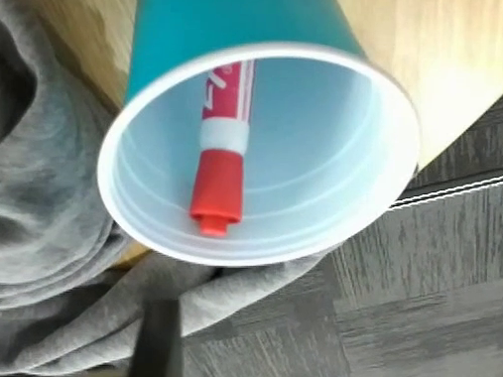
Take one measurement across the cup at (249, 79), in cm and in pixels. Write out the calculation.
Actual span ~ 8.2 cm
Edge pixels: (132, 54), (415, 116)
Span in pixels = sqrt((415 - 132)**2 + (116 - 54)**2) = 290 px
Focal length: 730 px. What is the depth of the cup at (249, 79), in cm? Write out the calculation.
Depth = focal length * actual span / span in pixels = 730 * 8.2 / 290 = 20.6 cm
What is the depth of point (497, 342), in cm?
223.5
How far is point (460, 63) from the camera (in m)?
0.339
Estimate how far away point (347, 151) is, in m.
0.248
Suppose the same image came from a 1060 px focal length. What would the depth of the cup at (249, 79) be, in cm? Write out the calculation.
Depth = focal length * actual span / span in pixels = 1060 * 8.2 / 290 = 30.0 cm
